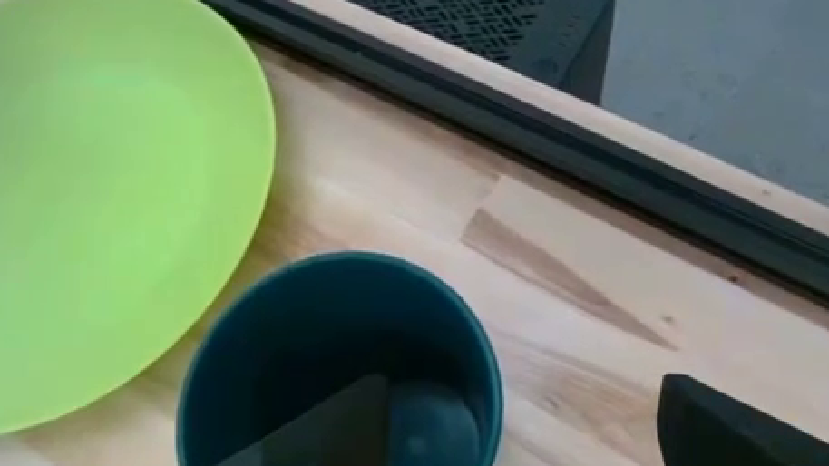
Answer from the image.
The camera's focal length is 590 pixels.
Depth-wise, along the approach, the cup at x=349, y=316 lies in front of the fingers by 3.2 inches.
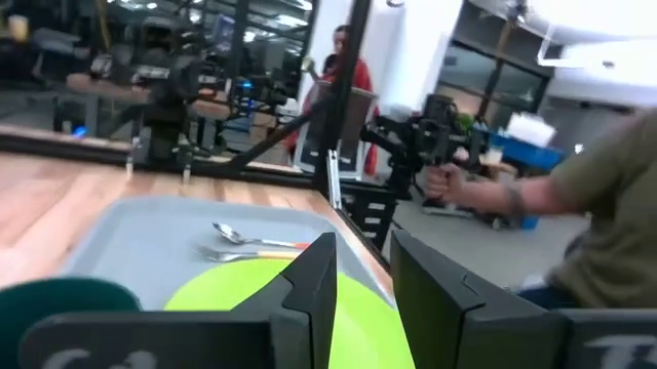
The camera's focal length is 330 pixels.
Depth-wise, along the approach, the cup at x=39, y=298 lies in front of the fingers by 2.3 inches.
